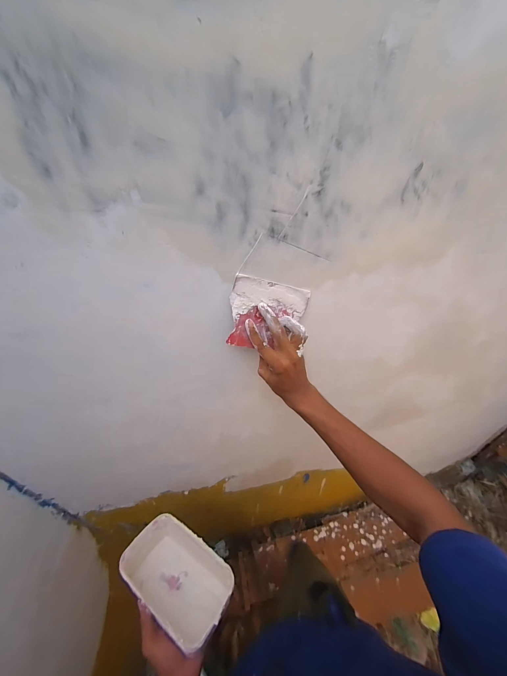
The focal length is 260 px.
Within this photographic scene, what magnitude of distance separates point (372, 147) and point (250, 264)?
19.0cm

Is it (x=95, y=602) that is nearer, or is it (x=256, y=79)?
(x=256, y=79)

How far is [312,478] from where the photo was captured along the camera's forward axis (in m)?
0.984

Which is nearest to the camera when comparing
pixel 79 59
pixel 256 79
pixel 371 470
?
pixel 79 59

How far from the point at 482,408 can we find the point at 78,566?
4.479ft

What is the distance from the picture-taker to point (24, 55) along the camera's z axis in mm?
196

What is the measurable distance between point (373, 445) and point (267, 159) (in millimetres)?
396

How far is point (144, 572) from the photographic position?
473mm

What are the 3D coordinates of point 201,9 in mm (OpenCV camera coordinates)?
(-40, -253, 200)

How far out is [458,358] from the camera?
2.052 feet

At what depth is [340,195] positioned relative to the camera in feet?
1.045

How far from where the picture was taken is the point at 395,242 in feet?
1.257

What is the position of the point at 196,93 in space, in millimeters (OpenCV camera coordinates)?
(-51, -217, 231)

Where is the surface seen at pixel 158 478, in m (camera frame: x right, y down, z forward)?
(-0.258, 0.383, 0.708)

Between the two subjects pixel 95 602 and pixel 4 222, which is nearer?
pixel 4 222

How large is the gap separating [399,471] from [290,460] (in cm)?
56.2

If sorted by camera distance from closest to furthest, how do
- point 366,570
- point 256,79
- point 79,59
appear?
1. point 79,59
2. point 256,79
3. point 366,570

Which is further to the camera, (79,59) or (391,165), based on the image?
(391,165)

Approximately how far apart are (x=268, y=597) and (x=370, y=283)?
131.0 centimetres

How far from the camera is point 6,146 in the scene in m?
0.226

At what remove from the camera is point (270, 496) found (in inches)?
40.53

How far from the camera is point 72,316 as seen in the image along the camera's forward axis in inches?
13.62

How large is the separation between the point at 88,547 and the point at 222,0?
43.78 inches
